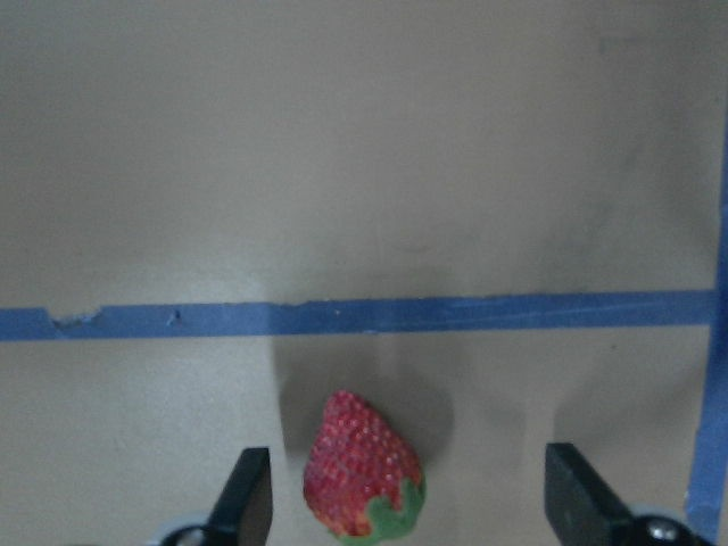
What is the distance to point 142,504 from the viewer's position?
0.16 metres

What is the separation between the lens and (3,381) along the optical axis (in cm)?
15.7

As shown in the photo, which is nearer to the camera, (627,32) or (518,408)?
(627,32)

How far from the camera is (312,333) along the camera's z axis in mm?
149

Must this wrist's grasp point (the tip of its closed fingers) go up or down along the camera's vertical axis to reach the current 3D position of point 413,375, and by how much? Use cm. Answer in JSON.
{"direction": "up", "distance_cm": 2.9}

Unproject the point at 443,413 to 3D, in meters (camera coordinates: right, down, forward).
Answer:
(0.022, 0.040, 0.153)

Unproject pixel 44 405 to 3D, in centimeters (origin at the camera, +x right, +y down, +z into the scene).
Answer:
(-9.6, 3.9, 15.8)

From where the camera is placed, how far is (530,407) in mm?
151

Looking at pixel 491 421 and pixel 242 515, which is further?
pixel 491 421

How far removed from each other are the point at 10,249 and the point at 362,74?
0.358ft

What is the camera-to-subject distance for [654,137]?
0.13 meters

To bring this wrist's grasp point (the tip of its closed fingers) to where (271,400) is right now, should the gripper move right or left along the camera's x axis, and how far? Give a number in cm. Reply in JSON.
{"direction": "left", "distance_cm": 4.0}

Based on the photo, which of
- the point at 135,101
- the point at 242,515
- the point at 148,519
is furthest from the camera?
the point at 148,519

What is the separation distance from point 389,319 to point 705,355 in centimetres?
8.8

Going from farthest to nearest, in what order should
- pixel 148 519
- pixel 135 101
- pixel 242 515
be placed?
pixel 148 519 → pixel 135 101 → pixel 242 515

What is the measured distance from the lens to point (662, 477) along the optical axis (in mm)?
153

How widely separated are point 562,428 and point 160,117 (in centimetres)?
14.0

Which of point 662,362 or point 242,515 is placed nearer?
point 242,515

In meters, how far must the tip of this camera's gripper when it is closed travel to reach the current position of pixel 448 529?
0.02

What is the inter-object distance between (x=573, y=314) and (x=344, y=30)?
0.10 m

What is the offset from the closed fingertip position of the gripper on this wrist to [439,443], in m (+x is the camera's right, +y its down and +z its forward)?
(0.009, -0.008, -0.006)

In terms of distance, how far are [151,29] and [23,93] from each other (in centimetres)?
3.9

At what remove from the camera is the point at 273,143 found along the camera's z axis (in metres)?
0.14

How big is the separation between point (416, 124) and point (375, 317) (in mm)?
53

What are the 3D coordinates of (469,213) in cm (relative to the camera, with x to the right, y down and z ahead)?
(2.7, -1.6, 14.0)

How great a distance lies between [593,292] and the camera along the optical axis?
14.3 cm

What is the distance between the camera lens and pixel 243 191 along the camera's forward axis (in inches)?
5.57
